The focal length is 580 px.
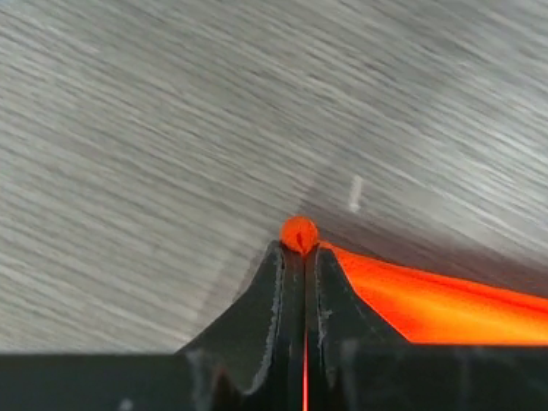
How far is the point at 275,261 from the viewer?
0.403 feet

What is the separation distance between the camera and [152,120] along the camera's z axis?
6.05 inches

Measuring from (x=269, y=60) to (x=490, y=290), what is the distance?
0.094 meters

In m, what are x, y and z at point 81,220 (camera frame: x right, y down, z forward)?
(-0.054, 0.004, 0.166)

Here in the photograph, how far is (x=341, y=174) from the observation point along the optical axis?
15.7cm

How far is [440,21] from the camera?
0.140 meters

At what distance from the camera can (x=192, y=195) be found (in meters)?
0.162

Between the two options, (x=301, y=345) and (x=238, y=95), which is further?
(x=238, y=95)

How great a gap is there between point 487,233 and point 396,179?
3.2 cm

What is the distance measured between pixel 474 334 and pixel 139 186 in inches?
4.16

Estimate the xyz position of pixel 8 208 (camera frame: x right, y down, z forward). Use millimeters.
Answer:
(-74, 1, 165)

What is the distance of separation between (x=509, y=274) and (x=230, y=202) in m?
0.085

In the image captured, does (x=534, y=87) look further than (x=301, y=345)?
Yes

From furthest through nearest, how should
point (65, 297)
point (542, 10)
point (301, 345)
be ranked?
point (65, 297) → point (542, 10) → point (301, 345)

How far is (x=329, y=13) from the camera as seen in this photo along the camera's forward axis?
141 millimetres

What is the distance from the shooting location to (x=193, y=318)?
0.177 m

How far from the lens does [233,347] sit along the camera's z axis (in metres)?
0.080

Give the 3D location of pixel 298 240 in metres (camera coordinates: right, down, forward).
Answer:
(0.007, 0.009, 0.157)

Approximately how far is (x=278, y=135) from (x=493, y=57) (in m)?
0.060

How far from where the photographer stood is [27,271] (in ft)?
0.568

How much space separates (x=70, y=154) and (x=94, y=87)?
0.066 ft

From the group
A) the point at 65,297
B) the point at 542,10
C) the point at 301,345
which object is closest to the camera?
the point at 301,345

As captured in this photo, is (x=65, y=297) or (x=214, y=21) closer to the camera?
(x=214, y=21)
